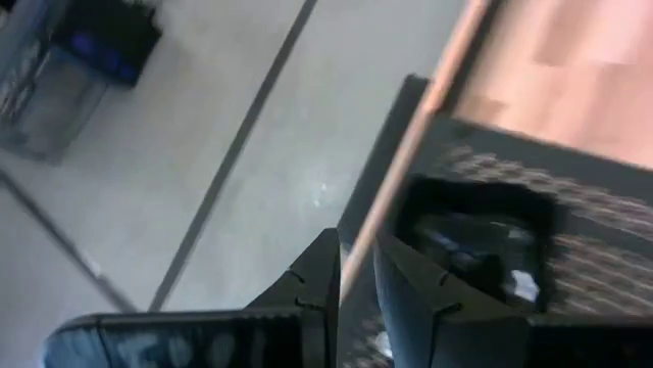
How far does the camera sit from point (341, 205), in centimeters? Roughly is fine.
roughly 136 cm
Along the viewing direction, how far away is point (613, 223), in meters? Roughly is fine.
roughly 0.19 m
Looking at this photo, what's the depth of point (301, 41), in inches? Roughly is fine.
roughly 66 in
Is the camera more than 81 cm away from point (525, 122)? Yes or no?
no
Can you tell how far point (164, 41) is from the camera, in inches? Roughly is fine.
roughly 85 in
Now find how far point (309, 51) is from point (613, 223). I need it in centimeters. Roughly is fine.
roughly 163 cm
